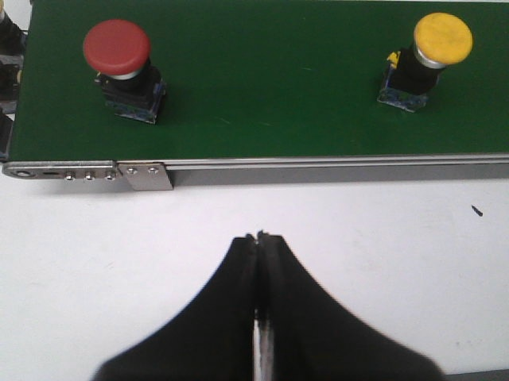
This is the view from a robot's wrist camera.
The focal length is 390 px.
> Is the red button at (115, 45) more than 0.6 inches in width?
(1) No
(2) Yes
2
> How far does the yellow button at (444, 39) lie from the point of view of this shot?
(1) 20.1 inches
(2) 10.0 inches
2
